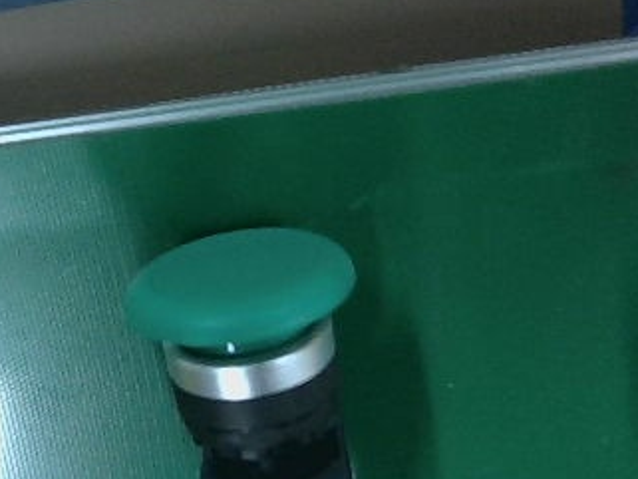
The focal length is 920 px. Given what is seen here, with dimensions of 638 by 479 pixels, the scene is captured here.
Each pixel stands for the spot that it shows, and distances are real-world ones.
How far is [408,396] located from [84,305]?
0.214 feet

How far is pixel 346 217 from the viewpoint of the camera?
0.172m

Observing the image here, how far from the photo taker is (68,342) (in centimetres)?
17.5

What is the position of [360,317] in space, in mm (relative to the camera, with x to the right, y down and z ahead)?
(8, 15, 177)

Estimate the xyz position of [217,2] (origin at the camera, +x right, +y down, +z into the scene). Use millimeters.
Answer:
(-25, -58, 227)

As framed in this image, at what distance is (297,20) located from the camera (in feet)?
0.752

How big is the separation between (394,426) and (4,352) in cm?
7.8

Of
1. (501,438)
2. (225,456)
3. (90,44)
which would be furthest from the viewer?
(90,44)

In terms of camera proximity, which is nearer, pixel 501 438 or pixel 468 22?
pixel 501 438

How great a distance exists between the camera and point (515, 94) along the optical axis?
0.167m

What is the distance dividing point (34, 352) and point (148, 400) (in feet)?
0.079

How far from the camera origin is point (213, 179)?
0.552ft

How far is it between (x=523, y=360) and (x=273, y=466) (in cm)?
5.4

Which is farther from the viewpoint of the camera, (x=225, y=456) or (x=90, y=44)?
(x=90, y=44)

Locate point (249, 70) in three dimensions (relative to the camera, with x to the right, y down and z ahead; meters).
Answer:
(-0.017, -0.042, 0.232)

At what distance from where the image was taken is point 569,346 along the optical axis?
0.180 metres

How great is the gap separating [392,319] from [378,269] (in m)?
0.010

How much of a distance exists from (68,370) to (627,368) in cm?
10.7

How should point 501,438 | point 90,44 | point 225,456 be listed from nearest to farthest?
point 225,456 < point 501,438 < point 90,44

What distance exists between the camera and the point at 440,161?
0.170 meters

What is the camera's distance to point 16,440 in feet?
0.590

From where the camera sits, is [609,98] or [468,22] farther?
[468,22]

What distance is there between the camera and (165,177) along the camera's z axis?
0.550ft
